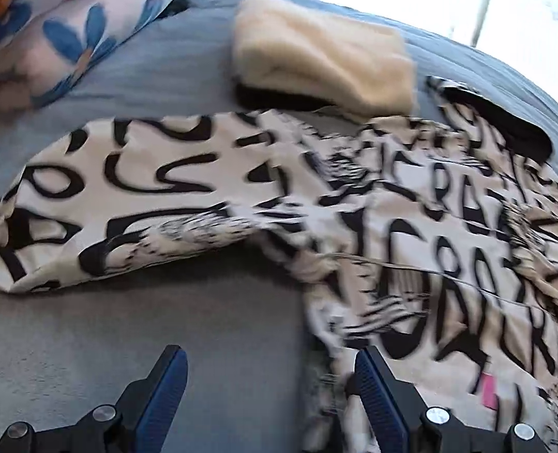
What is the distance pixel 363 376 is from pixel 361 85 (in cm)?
41.4

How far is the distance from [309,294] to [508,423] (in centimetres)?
20.9

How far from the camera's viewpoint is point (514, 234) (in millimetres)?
323

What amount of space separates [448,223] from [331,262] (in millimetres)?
173

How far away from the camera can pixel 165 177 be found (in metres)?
0.300

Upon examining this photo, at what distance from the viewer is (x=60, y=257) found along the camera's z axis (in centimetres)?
20.2

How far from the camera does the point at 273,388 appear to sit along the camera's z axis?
0.189 metres

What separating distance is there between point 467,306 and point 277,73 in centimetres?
35.6

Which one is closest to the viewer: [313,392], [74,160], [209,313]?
[313,392]

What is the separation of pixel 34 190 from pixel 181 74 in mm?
329

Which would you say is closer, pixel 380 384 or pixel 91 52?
pixel 380 384

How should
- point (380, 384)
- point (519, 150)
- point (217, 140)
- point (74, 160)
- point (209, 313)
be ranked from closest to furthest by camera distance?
point (380, 384) < point (209, 313) < point (74, 160) < point (217, 140) < point (519, 150)

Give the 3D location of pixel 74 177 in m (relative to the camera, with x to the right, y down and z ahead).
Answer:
(-0.196, -0.055, 0.262)

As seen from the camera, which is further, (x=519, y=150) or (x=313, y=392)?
(x=519, y=150)

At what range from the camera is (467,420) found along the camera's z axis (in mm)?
176

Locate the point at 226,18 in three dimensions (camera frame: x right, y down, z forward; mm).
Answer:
(-125, -544, 688)

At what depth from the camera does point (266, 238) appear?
0.734 ft

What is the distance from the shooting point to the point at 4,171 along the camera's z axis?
30.2 cm

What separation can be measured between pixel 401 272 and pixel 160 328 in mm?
199

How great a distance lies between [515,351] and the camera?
232 millimetres

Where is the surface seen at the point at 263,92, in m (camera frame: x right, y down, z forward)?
(-0.020, -0.190, 0.420)

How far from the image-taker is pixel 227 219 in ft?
0.715

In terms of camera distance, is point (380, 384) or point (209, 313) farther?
point (209, 313)
